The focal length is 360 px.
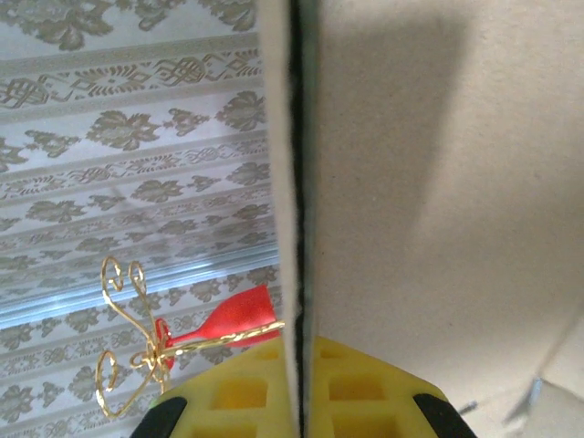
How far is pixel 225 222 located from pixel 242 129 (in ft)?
0.92

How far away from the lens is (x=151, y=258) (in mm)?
737

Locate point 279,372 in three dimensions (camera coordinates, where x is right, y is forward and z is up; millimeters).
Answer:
(-3, 72, -31)

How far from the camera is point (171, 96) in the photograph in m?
0.35

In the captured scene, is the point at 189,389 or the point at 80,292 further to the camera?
the point at 80,292

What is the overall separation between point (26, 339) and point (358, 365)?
924mm

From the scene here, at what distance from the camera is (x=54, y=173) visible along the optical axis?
40.7 cm

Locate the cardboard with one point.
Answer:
(438, 182)

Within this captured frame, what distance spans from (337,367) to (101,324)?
2.799 ft

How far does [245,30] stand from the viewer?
0.982ft

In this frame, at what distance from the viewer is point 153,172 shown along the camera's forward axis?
0.46 meters

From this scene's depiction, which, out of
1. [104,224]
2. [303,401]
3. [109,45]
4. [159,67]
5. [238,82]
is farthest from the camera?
[104,224]

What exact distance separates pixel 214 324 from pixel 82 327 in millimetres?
456

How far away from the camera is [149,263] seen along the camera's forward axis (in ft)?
2.47

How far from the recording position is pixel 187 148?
0.43m

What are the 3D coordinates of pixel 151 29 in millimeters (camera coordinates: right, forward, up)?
(-113, 277, 148)

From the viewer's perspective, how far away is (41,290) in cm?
73.2

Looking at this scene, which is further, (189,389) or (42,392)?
(42,392)
